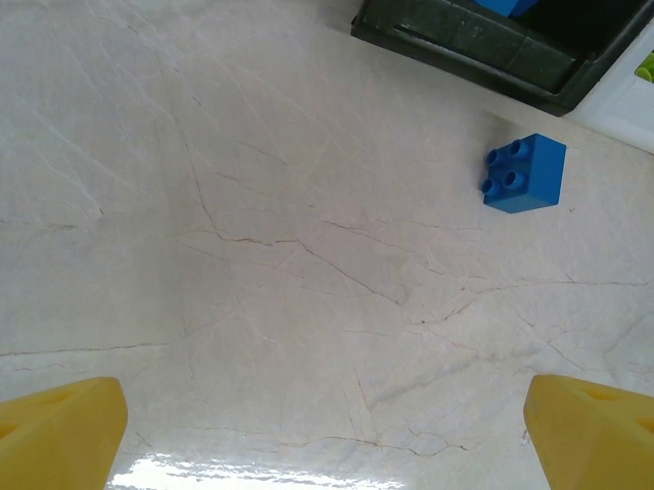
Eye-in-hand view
Do I correct left or right to get aligned with the black bin at (x=480, y=51)? Answer in JSON.
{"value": "right"}
Compute the distance along the gripper's forward axis from the finger tips to the black bin at (x=480, y=51). Report lengths in centimeters. Answer in JSON.
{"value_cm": 12.9}
